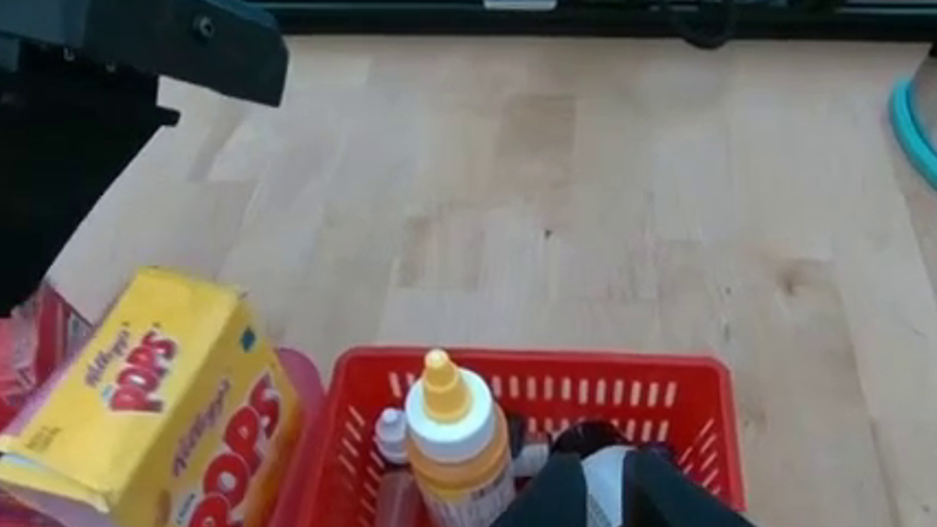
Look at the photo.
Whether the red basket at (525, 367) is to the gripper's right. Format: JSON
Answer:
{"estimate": false}
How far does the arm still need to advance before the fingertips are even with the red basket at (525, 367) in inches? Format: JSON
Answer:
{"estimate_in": 6.5}
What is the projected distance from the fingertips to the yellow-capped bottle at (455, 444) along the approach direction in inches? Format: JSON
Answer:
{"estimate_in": 3.9}
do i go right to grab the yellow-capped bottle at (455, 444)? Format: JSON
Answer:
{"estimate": false}
